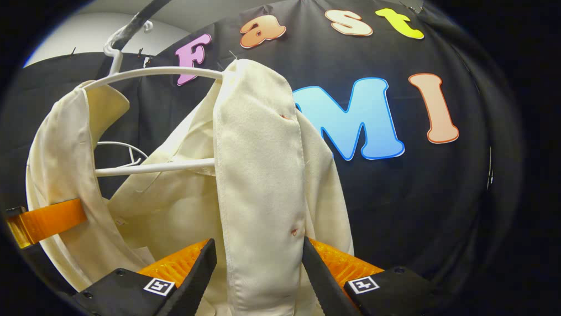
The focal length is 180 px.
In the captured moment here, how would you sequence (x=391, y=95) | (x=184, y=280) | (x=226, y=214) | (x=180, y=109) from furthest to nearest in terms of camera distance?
(x=180, y=109)
(x=391, y=95)
(x=226, y=214)
(x=184, y=280)

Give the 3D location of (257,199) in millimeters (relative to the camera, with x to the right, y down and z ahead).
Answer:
(-14, 30, 107)

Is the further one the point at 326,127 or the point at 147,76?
the point at 147,76

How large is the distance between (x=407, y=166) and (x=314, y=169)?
50.1 centimetres

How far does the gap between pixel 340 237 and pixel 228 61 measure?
0.808m

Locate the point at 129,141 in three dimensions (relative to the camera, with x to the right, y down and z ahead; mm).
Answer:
(-855, -121, 733)

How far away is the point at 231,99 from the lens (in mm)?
107

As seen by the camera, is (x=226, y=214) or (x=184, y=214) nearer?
(x=226, y=214)

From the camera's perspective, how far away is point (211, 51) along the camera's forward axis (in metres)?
0.665

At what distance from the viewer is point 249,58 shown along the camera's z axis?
620mm

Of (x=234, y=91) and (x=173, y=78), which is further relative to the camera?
(x=173, y=78)

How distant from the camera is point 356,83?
1.633 ft

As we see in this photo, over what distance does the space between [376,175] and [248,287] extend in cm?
52.3

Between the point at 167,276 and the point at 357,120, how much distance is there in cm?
57.8

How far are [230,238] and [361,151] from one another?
0.506 metres

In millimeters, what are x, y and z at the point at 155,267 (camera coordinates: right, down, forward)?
(-78, 80, 70)

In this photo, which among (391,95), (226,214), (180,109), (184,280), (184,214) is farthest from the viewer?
(180,109)

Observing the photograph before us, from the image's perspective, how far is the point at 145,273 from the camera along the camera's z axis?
5.9 cm

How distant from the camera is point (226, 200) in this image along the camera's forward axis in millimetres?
102

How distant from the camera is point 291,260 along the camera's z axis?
0.385ft

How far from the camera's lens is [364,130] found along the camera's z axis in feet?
1.645

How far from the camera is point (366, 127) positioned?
1.633 feet

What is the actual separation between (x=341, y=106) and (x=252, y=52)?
1.469 feet
